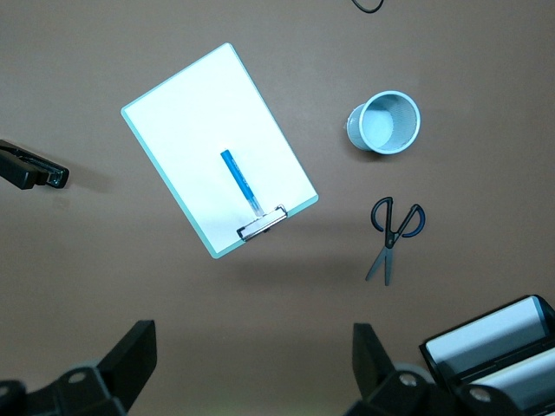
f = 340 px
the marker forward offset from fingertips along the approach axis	42.4cm
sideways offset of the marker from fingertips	5.1cm to the left
